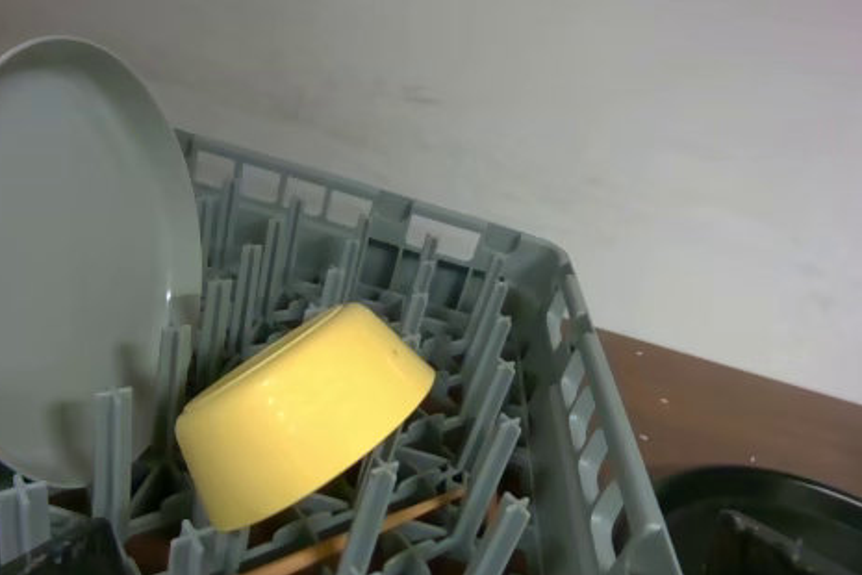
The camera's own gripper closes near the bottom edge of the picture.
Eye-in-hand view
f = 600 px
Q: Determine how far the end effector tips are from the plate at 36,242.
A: Approximately 0.232 metres
